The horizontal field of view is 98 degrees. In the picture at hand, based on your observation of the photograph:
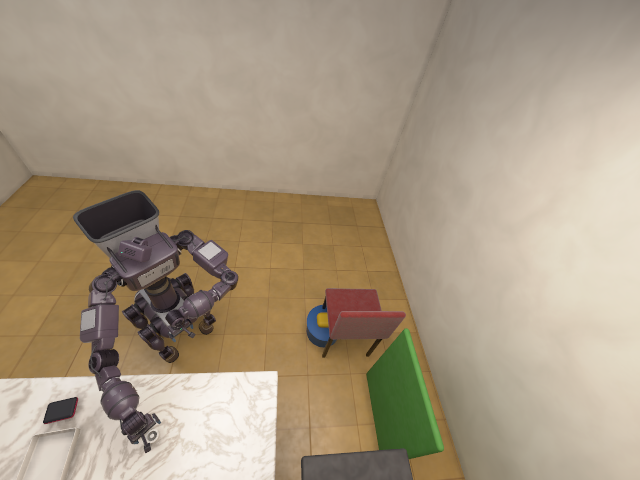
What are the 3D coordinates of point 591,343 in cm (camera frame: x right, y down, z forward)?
(128.0, 48.8, 130.4)

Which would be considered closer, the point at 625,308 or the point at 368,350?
the point at 625,308

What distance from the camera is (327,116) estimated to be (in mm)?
3250

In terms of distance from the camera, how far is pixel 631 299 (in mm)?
1165

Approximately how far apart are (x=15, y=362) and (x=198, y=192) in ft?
7.838

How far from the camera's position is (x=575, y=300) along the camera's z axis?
1.381 m

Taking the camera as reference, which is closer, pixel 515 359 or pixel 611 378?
pixel 611 378

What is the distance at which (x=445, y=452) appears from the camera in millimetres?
2184

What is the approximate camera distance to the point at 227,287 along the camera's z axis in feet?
5.228

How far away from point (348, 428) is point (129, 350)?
75.91 inches

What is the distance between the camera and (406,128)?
10.931 ft

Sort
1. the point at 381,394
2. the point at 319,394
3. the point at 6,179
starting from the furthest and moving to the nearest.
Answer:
1. the point at 6,179
2. the point at 319,394
3. the point at 381,394

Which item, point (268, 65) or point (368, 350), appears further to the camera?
point (268, 65)

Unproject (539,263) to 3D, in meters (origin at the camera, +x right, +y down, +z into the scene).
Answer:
(1.252, 0.134, 1.578)

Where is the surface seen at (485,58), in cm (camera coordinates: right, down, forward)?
(124.1, -136.1, 207.5)

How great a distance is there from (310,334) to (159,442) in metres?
1.341

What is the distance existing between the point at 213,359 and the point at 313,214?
2.156 m

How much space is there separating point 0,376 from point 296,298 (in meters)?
2.355

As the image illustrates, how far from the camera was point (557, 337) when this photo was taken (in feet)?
4.790

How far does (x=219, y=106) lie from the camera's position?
3.081 m

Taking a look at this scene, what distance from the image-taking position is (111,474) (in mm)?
1316

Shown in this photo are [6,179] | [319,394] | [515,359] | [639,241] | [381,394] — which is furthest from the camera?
[6,179]

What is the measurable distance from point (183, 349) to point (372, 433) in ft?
5.648
